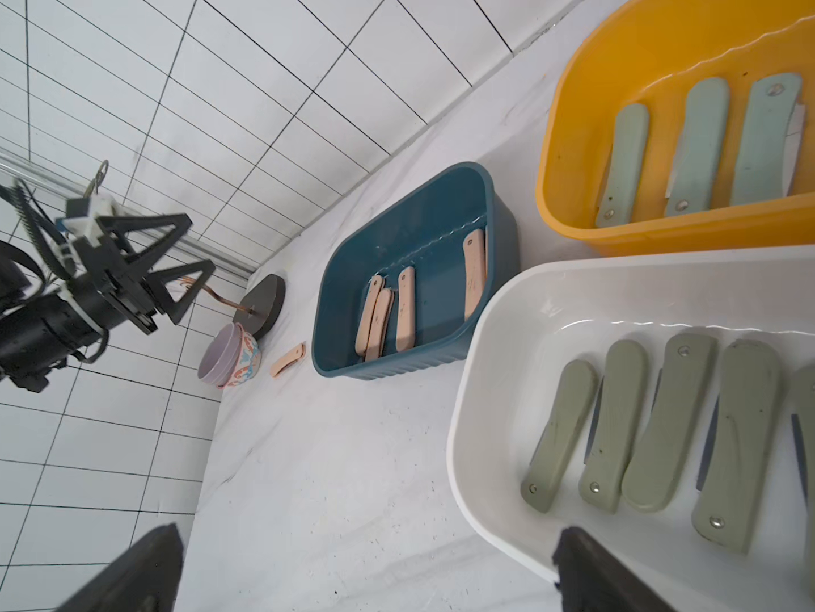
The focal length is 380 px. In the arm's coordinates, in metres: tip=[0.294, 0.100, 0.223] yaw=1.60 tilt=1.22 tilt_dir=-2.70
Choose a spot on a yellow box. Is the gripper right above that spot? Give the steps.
Yellow box: at (679, 37)
Where the gripper would land: (645, 573)
Offset right in the picture ≈ 0.132 m
Offset up in the picture ≈ 0.285 m
Picture right, in the arm's axes = (cos(yaw), sin(yaw)) = (cos(1.60), sin(1.60)) = (-0.029, 1.000)
Picture up, in the arm's axes = (-sin(yaw), cos(yaw)) = (-1.000, -0.029)
Move = offset right * picture right + offset up * picture up = 0.132 * (-0.029, 1.000) + 0.285 * (-1.000, -0.029) = (-0.289, 0.124) m
Target = tip + move = (0.294, 0.100) + (-0.289, 0.124) = (0.005, 0.224) m
Length of the move = sqrt((-0.289)^2 + 0.124^2) = 0.314 m
Lined up (within 0.02 m)? 0.314 >= 0.02, so no
